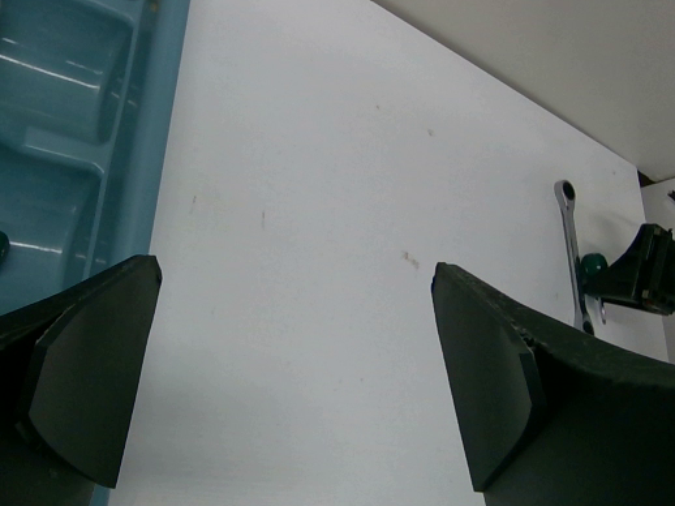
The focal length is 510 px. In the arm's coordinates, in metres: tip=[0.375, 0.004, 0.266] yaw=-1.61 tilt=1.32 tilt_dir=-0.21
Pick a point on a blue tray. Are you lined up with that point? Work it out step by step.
Blue tray: at (35, 144)
Where the gripper would land if lowered vertically: (95, 354)
Offset right in the picture ≈ -0.067 m
Offset up in the picture ≈ 0.114 m
Picture right, in the arm's axes = (cos(yaw), sin(yaw)) = (cos(-1.61), sin(-1.61)) = (-0.039, -0.999)
Picture up, in the arm's axes = (-sin(yaw), cos(yaw)) = (0.999, -0.039)
Move = offset right · picture right + offset up · picture up = -0.067 · (-0.039, -0.999) + 0.114 · (0.999, -0.039) = (0.116, 0.062) m
Goal = tip + move = (0.375, 0.004) + (0.116, 0.062) = (0.491, 0.066) m
Distance to move = √(0.116² + 0.062²) = 0.132 m
Lined up (within 0.02 m)? 0.132 ≥ 0.02, so no
